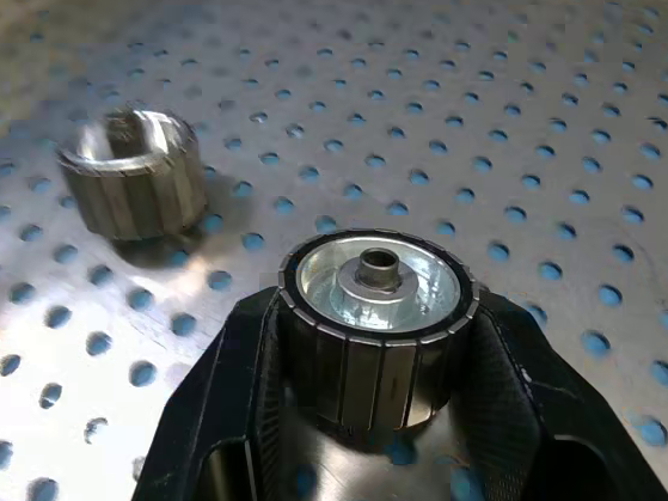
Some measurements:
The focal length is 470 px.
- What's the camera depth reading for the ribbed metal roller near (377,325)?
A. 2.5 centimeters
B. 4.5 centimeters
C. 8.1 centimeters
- C
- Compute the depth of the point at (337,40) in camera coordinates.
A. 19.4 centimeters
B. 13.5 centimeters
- A
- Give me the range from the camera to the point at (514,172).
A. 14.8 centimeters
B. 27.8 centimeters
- A
